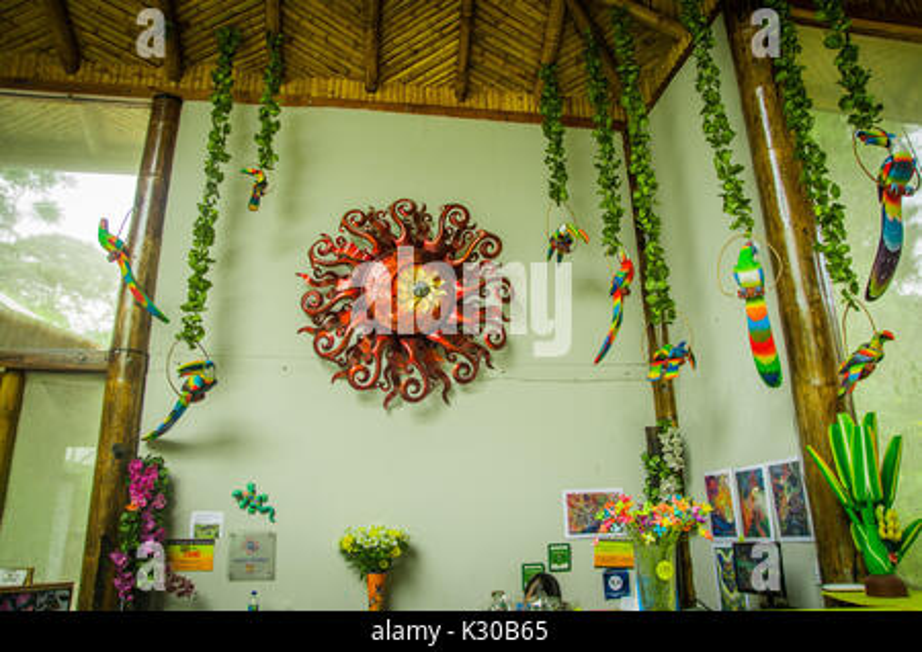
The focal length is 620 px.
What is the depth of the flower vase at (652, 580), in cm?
293.1
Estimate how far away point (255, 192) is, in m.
4.266
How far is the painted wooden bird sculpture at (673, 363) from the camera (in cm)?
376.6
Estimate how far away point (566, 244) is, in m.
4.281
